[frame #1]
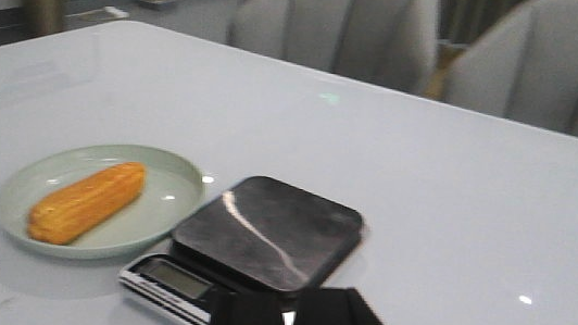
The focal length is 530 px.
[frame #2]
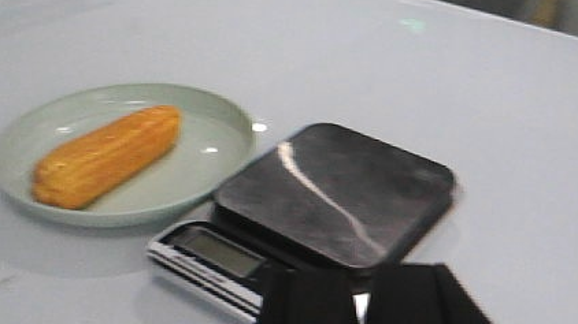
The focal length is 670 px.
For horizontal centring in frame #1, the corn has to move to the right.
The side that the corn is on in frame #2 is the left.
